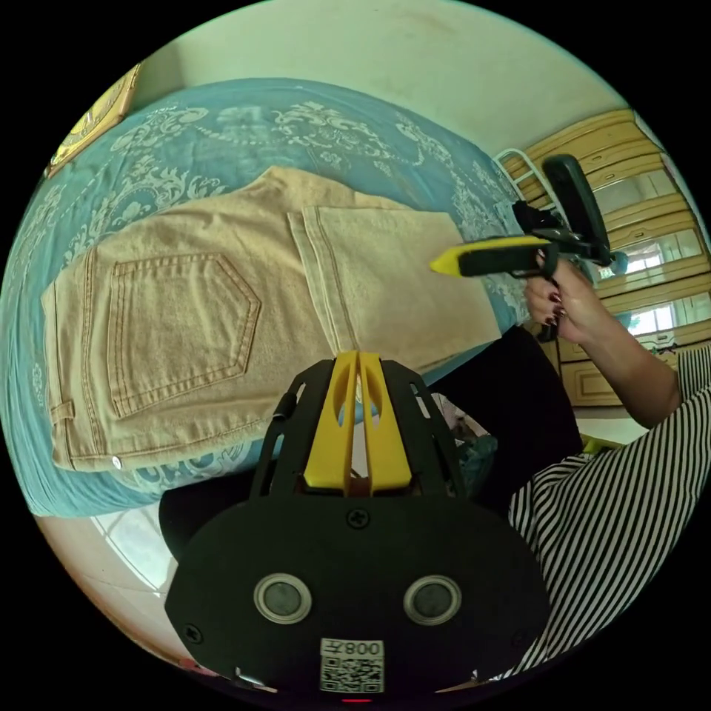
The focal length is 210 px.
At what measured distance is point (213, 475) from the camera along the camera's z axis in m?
0.253

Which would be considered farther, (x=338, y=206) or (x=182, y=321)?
(x=338, y=206)

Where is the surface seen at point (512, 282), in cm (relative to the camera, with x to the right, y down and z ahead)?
(63.2, -33.3, 68.3)

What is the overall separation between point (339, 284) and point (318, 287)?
4.0cm

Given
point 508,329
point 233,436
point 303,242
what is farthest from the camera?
point 508,329

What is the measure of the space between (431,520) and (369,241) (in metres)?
0.445

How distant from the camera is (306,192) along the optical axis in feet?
1.092

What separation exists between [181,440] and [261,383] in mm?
141

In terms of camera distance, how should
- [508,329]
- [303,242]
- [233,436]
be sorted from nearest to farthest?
1. [233,436]
2. [303,242]
3. [508,329]

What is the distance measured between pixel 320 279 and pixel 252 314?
0.425 ft

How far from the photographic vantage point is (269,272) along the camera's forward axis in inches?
12.13

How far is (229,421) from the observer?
237 millimetres

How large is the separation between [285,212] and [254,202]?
0.211 ft

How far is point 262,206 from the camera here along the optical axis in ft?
0.970

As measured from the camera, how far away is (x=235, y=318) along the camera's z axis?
0.273 metres

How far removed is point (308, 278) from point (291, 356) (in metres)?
0.136

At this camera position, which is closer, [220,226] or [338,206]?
[220,226]

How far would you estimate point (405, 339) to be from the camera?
38.9 cm

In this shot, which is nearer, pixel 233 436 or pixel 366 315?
pixel 233 436

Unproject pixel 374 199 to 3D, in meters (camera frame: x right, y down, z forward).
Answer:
(0.033, -0.392, 0.407)

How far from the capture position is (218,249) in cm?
26.6

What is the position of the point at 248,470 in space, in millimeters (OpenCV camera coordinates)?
(-189, 181, 290)

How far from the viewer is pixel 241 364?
0.884ft
